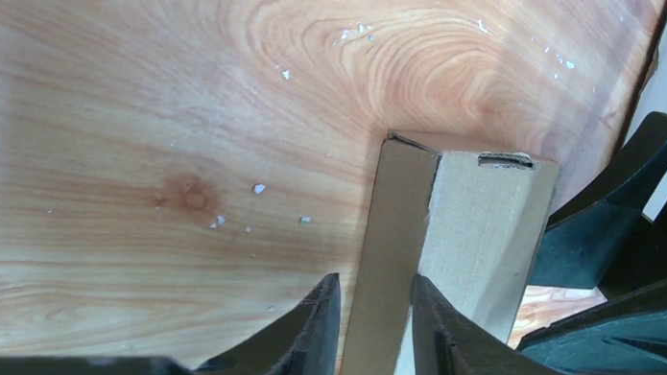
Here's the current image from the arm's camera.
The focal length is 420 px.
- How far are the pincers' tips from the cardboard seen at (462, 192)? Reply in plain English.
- That's about 4.5 cm.
